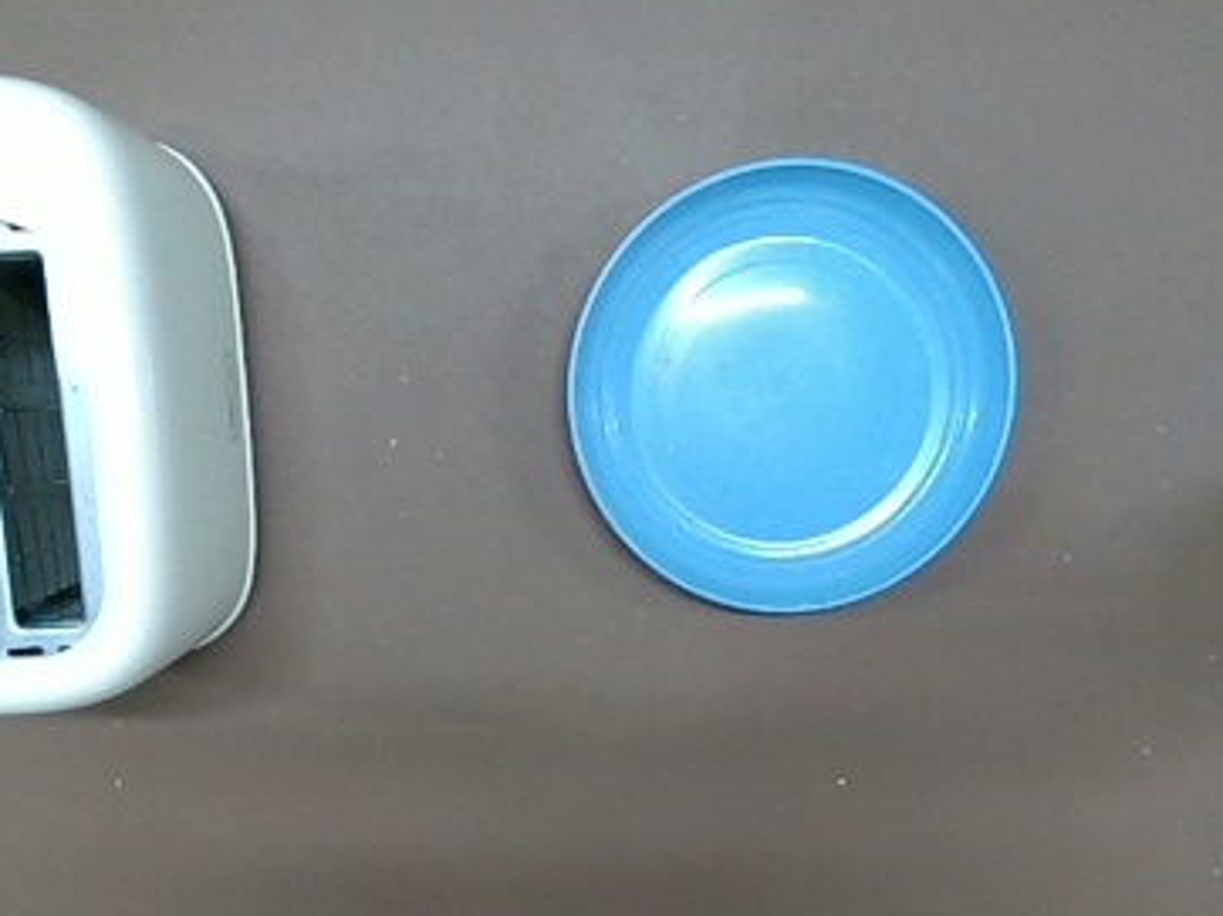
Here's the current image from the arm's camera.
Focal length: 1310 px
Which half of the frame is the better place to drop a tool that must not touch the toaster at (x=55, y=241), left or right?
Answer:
right
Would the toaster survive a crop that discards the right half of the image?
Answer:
yes
